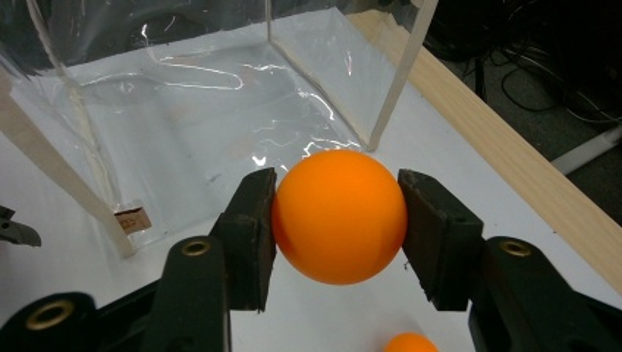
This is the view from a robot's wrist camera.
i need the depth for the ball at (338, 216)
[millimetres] 70
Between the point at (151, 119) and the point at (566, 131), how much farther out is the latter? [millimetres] 982
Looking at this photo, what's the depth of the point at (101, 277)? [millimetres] 239
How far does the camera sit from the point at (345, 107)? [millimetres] 355
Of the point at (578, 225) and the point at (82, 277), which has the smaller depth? point at (82, 277)
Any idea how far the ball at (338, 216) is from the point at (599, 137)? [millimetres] 1664
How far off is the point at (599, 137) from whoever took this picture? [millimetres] 1265
